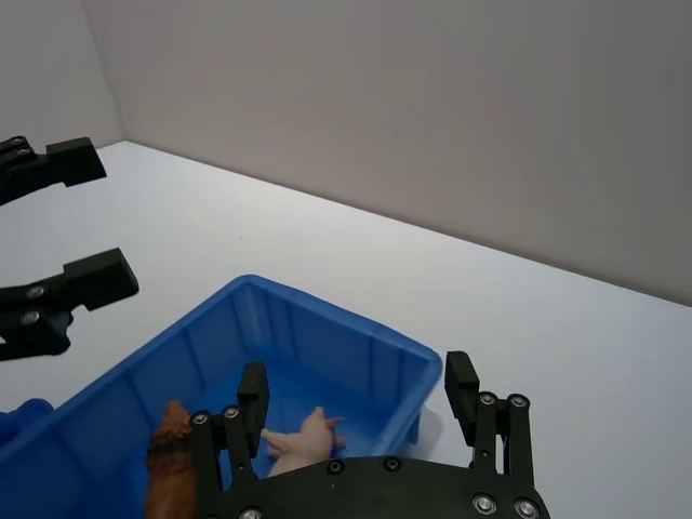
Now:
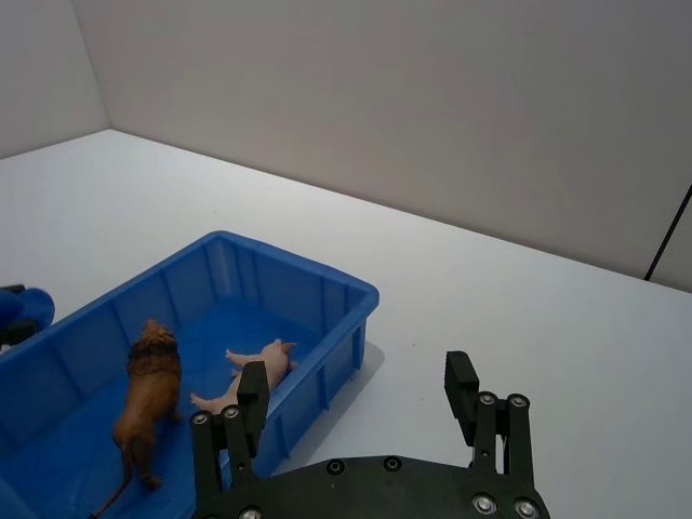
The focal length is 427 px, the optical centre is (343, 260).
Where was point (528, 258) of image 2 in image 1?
[597, 295]
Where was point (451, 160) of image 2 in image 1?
[505, 181]
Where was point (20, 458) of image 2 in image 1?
out of view
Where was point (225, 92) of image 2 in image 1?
[248, 104]
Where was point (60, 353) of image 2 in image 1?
[66, 439]
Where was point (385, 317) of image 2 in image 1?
hidden
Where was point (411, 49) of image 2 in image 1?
[462, 56]
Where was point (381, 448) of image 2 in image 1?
out of view
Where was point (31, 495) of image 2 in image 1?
out of view
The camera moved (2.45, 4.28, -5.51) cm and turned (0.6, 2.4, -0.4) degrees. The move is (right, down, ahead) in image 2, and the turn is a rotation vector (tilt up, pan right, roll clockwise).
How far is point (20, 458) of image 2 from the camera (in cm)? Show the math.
In image 1: out of view, so can't triangulate
Depth by eye ~ 28.8 cm
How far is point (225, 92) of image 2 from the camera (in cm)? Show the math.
In image 1: (248, 104)
Lens distortion: small
Corrected for the turn = (248, 104) rotated by (-0.6, -2.4, 0.4) degrees = (231, 107)
Disparity in y = 107 - 92 = 15 px
Pixels from centre = 107 - 260 = -153 px
Depth = (focal length * move down - pixels from centre * move ahead) / disparity = (427 * 4.28 - (-153) * (-5.51)) / 15 = (1827.56 - 843.03) / 15 = 984.53 / 15 = 65.6 cm
